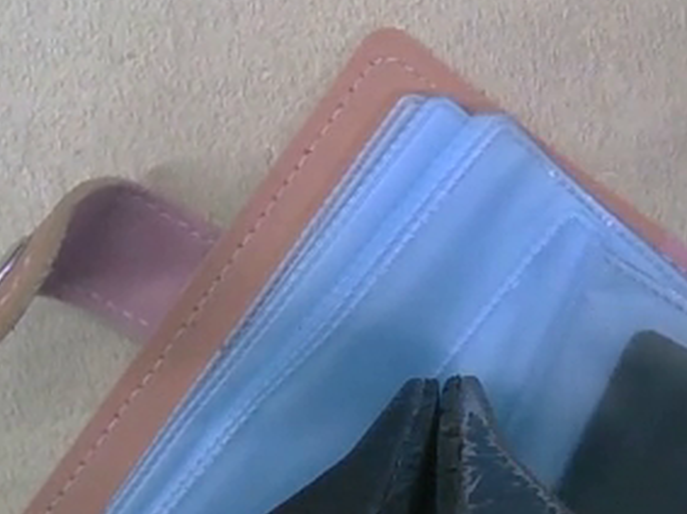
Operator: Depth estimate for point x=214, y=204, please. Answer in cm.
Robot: I'd estimate 15.3 cm.
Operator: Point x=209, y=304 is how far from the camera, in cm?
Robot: Approximately 15.4 cm.
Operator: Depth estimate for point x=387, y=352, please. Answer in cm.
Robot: I'd estimate 15.2 cm.
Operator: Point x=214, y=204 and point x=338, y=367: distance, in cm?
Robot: I get 3.2 cm.
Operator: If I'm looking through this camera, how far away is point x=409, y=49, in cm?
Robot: It's roughly 15.1 cm from the lens.
